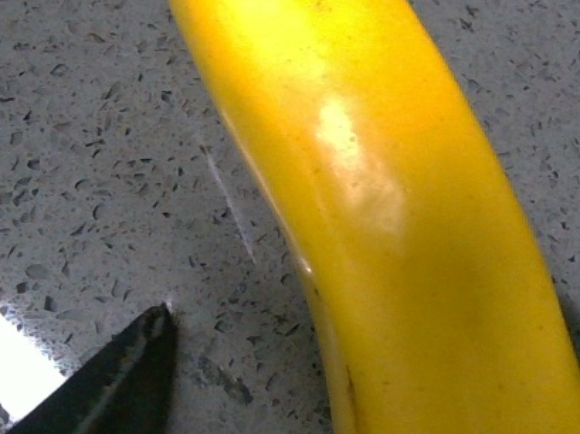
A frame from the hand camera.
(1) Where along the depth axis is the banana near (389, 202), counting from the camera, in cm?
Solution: 7.5 centimetres.
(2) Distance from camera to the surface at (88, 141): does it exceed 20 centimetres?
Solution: Nope.
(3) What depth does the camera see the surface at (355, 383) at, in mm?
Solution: 78 millimetres.
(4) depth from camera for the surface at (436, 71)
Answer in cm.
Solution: 8.1 centimetres.
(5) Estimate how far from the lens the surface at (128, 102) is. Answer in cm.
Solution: 11.5 centimetres.
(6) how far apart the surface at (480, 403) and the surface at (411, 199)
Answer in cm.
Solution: 2.8 centimetres.
